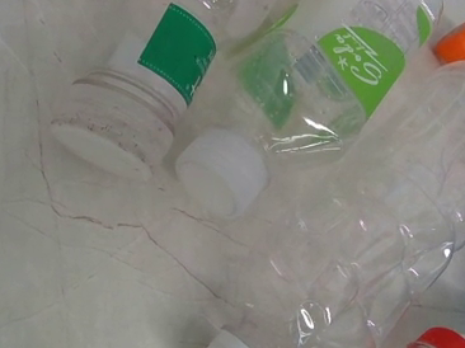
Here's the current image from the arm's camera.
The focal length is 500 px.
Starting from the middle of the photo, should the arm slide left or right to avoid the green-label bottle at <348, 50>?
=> Left.
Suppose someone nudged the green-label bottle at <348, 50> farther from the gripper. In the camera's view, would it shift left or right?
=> Right.
